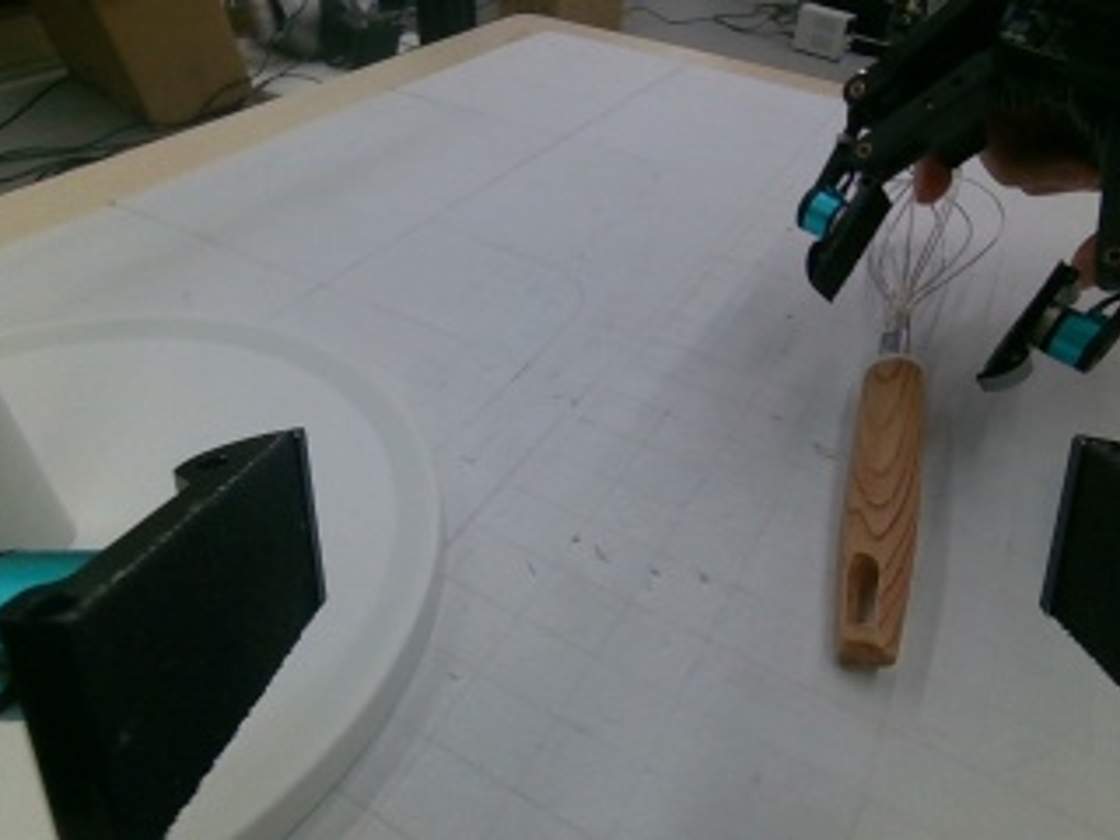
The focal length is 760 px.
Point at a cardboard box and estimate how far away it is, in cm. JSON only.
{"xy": [148, 50], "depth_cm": 164.8}
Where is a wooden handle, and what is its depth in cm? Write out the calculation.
Position in the image: (880, 498)
Opposite edges: (843, 510), (917, 515)
Size in pixels = sqrt((917 - 843)^2 + (515 - 510)^2) = 74 px
Actual size ≈ 2.1 cm
Depth = focal length * actual size / size in pixels = 760 * 2.1 / 74 = 21.6 cm
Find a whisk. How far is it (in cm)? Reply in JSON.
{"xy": [932, 239], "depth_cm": 40.1}
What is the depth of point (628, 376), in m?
0.290
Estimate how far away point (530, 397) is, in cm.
27.6
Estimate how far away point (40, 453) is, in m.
0.221
